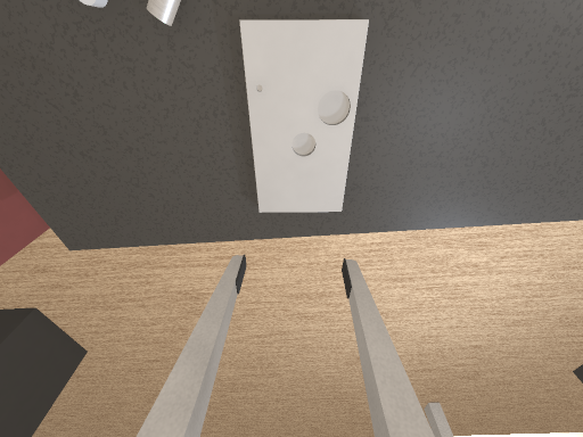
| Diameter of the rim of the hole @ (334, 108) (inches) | 1.4 inches |
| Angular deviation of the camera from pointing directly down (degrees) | 36 degrees |
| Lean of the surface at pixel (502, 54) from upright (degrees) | 90 degrees |
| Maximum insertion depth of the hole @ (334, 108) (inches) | 0.2 inches |
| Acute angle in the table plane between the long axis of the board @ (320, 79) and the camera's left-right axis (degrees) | 90 degrees |
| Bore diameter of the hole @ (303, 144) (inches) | 1.1 inches |
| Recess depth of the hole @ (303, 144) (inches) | 0.2 inches |
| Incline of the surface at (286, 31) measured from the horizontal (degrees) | 0 degrees |
